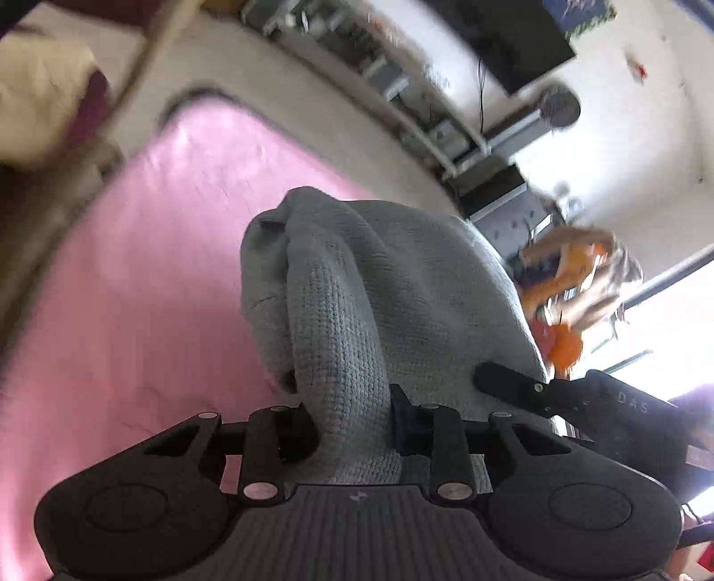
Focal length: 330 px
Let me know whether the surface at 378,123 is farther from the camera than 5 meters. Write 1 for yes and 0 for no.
0

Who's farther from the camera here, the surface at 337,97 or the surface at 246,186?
surface at 337,97

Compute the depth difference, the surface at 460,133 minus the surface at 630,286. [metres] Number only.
0.54

